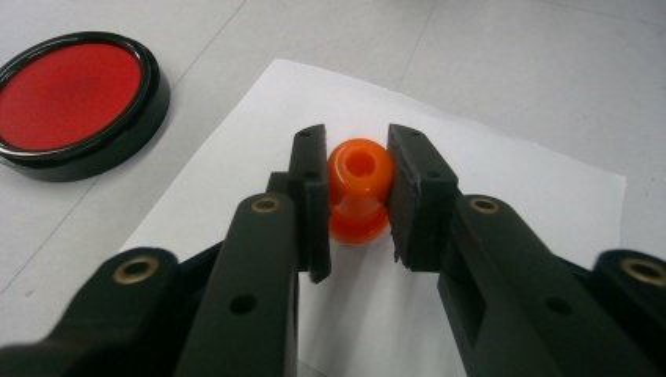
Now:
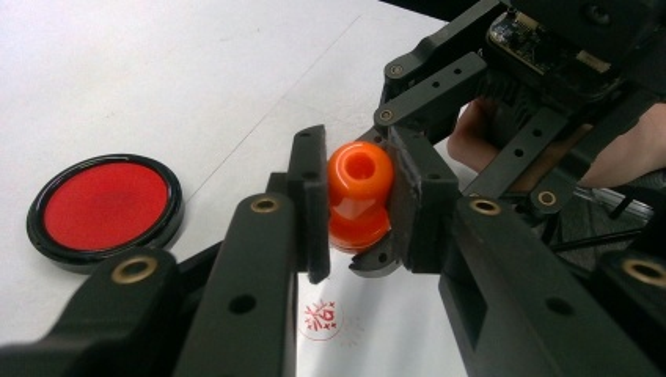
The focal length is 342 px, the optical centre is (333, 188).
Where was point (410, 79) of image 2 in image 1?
moved
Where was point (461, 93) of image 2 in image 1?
moved
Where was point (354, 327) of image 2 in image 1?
hidden
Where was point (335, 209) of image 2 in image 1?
moved
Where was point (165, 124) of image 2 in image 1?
[144, 1]
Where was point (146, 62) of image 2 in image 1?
out of view
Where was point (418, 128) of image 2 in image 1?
moved
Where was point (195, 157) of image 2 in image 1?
[182, 34]
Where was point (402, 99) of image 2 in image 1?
moved
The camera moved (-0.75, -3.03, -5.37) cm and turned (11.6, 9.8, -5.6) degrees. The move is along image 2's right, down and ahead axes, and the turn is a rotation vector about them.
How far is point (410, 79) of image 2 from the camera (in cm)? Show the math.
Match in image 1: it moved, so can't triangulate
Depth by eye ≈ 14.1 cm
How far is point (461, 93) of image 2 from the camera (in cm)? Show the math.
Match in image 1: it moved, so can't triangulate
Depth by eye ≈ 13.8 cm
